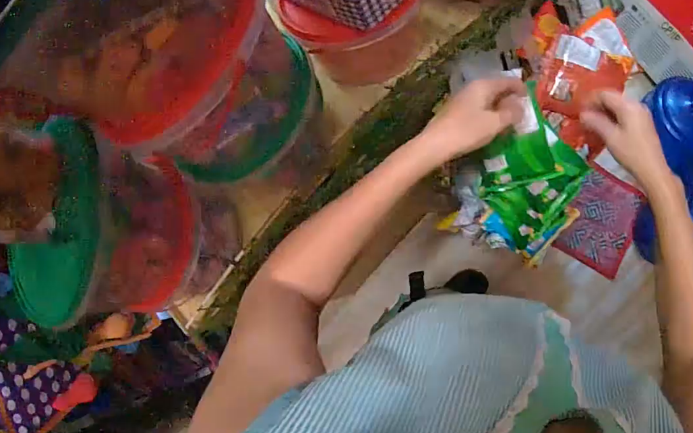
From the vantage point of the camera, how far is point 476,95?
14.41 inches

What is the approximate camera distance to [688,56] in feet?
2.85

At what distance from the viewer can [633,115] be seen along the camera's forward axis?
1.106 ft

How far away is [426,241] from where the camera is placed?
4.200 ft

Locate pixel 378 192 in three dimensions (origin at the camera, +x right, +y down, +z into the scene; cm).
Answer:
(2.9, -2.1, 36.6)

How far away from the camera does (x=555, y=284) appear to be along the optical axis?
116.9 centimetres

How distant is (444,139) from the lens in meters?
0.37

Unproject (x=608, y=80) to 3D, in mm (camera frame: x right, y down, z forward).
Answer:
(378, -227, 502)

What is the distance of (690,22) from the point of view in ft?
2.56

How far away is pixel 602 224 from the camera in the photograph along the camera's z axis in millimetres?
1183

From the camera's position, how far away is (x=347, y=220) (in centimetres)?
36.5

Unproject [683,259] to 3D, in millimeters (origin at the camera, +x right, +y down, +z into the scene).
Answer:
(318, 34, 288)
